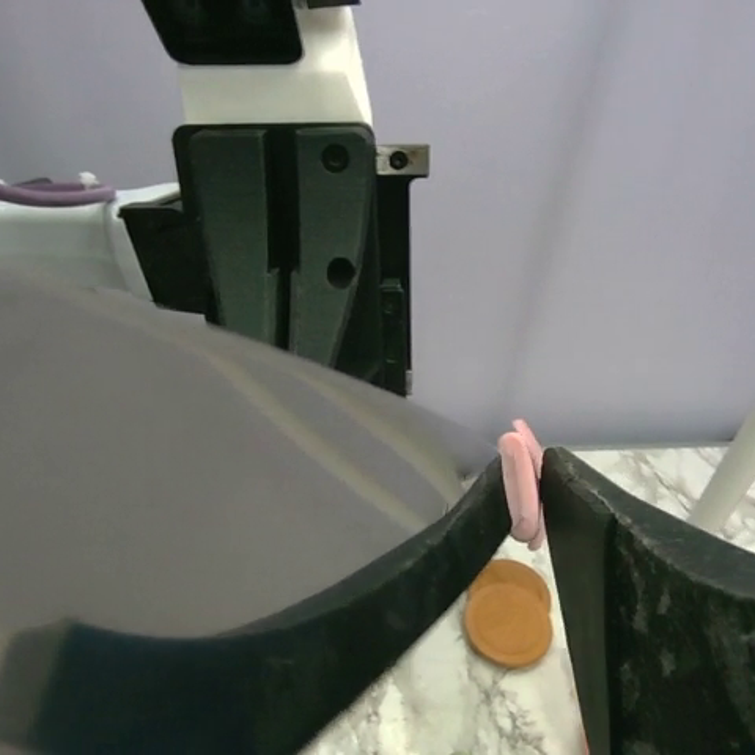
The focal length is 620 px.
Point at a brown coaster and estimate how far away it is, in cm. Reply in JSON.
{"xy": [507, 622], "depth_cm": 62.0}
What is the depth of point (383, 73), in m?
0.576
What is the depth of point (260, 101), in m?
0.182
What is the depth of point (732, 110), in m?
0.649
